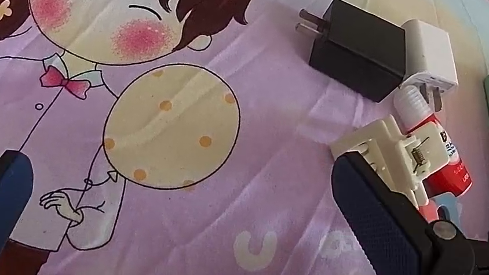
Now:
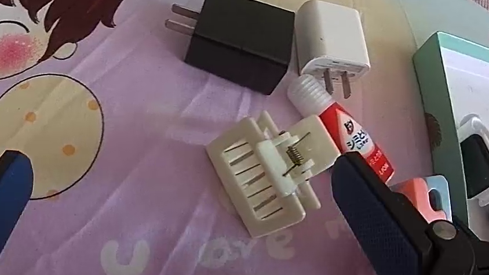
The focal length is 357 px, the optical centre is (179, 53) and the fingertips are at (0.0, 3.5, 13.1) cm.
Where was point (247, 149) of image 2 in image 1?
[364, 150]
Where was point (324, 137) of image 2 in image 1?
[439, 142]
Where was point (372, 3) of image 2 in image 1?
[453, 27]
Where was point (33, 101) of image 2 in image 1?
[168, 89]
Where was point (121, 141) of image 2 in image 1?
[256, 136]
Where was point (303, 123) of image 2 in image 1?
[423, 129]
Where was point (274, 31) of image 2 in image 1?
[392, 44]
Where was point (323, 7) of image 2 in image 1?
[423, 27]
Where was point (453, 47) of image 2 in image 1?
out of view
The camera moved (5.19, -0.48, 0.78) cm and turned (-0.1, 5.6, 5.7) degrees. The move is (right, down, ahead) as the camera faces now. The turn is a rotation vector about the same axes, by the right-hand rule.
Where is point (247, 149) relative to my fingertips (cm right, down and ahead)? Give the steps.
Same point in image 1: (364, 150)
Lens distortion: too large to triangulate
Depth: about 14.7 cm
Right of the camera: about 2.9 cm
Down from the camera: about 4.1 cm
From the fingertips = (right, down, depth) - fingertips = (2.9, 4.1, 14.7) - (0.0, 3.5, 13.1) = (2.9, 0.6, 1.6) cm
If I closed now, would that point be between the fingertips? maybe
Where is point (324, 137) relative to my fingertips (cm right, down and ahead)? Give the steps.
Same point in image 1: (439, 142)
Lens distortion: too large to triangulate
Depth: about 13.4 cm
Right of the camera: about 5.9 cm
Down from the camera: about 3.4 cm
From the fingertips = (right, down, depth) - fingertips = (5.9, 3.4, 13.4) - (0.0, 3.5, 13.1) = (5.9, -0.1, 0.3) cm
If I closed now, would that point be between the fingertips? no
